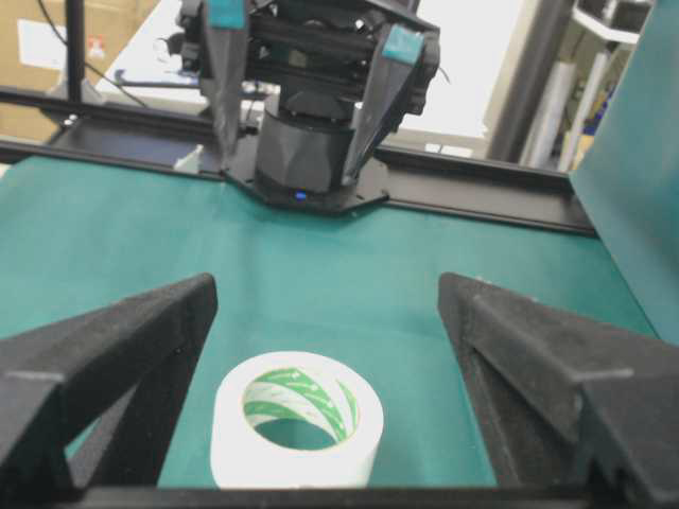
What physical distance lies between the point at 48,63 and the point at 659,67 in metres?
2.327

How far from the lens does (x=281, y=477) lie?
1.239ft

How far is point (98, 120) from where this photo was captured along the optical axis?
92.8 cm

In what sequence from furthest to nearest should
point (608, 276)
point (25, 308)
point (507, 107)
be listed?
point (507, 107) → point (608, 276) → point (25, 308)

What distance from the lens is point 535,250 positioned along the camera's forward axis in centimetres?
79.1

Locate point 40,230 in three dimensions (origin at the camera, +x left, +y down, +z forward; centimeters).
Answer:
(28.7, -3.3, 66.5)

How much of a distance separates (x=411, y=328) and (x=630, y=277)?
11.59 inches

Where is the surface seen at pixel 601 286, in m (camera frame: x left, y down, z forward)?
(-0.286, 0.024, 0.743)

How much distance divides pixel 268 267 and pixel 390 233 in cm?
16.4

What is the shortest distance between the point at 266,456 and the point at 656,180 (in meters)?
0.572

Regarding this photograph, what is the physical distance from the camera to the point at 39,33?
2.478 m

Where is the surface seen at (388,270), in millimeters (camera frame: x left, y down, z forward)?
(-53, 7, 702)

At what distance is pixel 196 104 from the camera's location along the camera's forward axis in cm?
118.4

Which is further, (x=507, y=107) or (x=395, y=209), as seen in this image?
(x=507, y=107)

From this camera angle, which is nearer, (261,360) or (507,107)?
(261,360)

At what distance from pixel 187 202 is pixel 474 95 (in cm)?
262.6

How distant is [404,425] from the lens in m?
0.513

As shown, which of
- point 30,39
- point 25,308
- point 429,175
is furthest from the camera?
point 30,39

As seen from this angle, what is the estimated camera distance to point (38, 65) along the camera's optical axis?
2536 mm

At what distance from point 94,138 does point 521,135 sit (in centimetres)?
262.5

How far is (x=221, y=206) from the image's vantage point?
2.506ft

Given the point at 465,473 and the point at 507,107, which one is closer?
the point at 465,473

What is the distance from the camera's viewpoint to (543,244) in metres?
0.808
